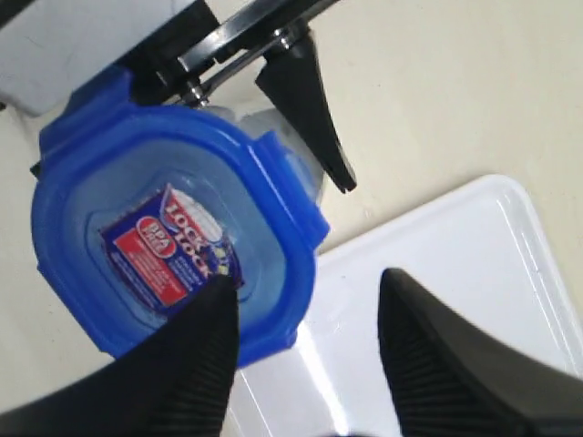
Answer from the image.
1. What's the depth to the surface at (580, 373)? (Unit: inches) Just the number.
14.8
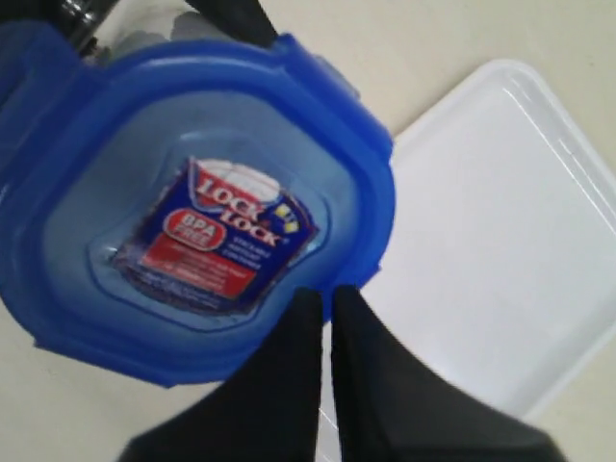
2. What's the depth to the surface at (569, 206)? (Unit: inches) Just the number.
13.3
